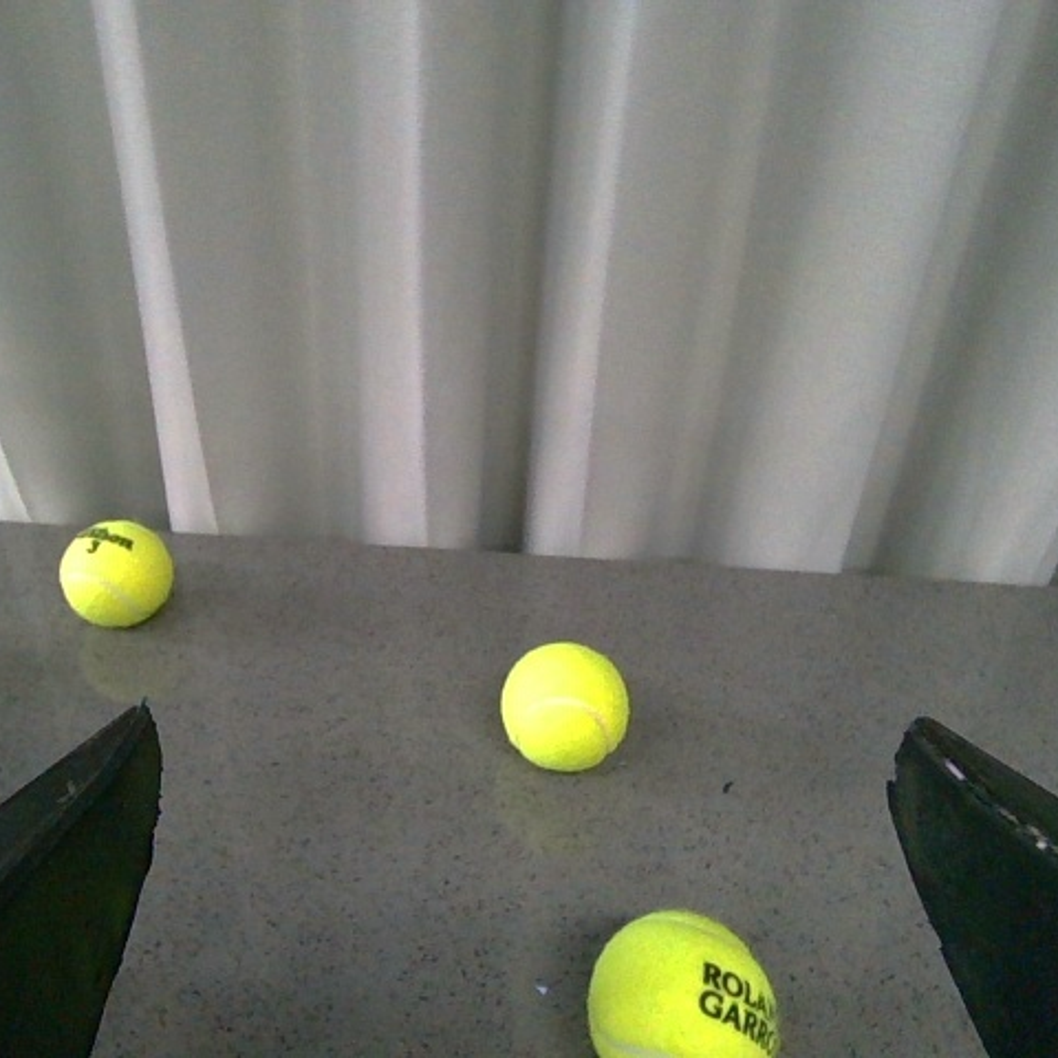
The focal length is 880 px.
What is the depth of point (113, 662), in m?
0.554
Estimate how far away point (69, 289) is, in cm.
62.6
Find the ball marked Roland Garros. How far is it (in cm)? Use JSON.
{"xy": [686, 992], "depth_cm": 29.5}
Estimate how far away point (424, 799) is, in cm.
45.7
